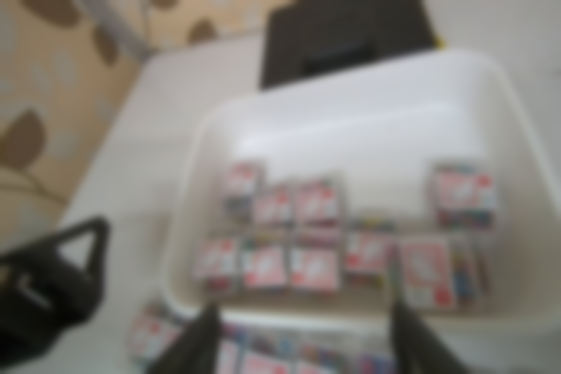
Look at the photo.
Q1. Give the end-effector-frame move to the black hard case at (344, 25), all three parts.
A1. 5.6 cm right / 11.9 cm up / 33.5 cm forward

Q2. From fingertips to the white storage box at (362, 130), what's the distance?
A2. 26.8 cm

